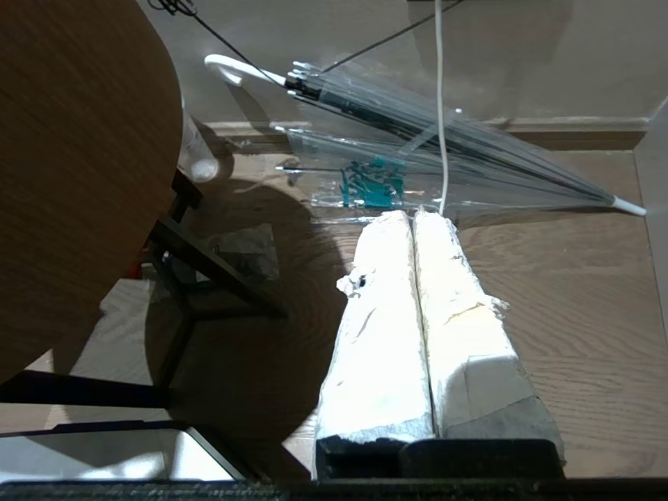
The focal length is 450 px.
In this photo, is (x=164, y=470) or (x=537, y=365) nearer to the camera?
(x=164, y=470)

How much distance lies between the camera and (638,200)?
2.356 feet

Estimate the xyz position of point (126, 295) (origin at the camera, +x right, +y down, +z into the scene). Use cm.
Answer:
(-35.6, 7.8, 79.8)

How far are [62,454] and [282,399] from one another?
29.8cm

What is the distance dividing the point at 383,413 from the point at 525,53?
0.655m

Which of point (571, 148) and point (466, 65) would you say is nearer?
point (466, 65)

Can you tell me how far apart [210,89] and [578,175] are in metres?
0.604

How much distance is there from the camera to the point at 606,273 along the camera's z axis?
685 millimetres

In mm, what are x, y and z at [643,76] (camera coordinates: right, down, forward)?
(451, -254, 608)

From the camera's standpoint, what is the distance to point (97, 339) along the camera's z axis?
2.554 ft

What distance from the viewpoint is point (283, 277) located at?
2.501 ft

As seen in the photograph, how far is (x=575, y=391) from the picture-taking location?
2.093 feet

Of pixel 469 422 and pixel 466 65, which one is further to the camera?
pixel 466 65

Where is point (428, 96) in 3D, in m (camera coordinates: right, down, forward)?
(0.146, -0.237, 0.676)

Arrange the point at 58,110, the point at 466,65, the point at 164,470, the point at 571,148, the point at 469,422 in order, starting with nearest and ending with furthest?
the point at 469,422 → the point at 58,110 → the point at 164,470 → the point at 466,65 → the point at 571,148

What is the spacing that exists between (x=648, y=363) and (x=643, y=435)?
0.347 feet

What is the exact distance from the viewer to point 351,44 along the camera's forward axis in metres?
0.608

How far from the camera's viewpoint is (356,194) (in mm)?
707

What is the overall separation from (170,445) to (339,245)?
16.30 inches

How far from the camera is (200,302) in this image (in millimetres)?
758

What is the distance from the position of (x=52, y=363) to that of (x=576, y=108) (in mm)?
960

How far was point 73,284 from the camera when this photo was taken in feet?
0.952

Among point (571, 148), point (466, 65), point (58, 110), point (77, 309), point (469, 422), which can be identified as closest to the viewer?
point (469, 422)
